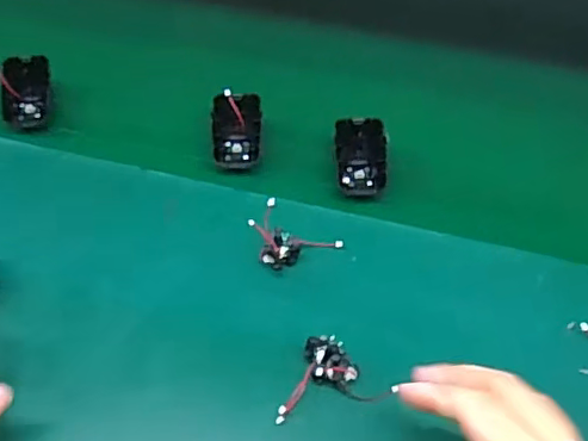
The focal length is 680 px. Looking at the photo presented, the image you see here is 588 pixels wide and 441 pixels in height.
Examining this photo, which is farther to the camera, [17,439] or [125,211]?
[125,211]

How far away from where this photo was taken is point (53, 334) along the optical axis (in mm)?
511

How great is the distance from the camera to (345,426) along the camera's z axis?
0.466 metres

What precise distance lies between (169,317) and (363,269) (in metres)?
0.159

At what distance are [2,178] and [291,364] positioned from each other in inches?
11.67

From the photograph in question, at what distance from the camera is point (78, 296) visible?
52.7 centimetres

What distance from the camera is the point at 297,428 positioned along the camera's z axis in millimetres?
468

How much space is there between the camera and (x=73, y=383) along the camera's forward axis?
1.614 ft

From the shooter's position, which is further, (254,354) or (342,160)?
(342,160)

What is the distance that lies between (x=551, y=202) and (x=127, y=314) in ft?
1.367

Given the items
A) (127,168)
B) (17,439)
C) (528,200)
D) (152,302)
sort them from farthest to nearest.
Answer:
(528,200) → (127,168) → (152,302) → (17,439)

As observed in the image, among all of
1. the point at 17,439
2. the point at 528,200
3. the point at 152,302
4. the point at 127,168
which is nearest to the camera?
the point at 17,439

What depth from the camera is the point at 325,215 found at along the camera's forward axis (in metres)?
0.564

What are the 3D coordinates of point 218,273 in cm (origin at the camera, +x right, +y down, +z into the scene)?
(-6.0, 4.2, 53.3)

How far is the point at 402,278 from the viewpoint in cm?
55.2

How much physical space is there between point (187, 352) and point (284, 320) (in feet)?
0.251

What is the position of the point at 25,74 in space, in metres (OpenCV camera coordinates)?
(-0.247, -0.134, 0.613)

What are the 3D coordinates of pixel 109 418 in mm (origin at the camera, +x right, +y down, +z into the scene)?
(-132, 142, 478)

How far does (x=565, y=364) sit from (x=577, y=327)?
0.098ft

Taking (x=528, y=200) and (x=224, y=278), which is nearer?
(x=224, y=278)

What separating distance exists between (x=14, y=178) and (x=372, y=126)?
0.314 m

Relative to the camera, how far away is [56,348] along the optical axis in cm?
50.5

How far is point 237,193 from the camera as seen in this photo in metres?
0.571
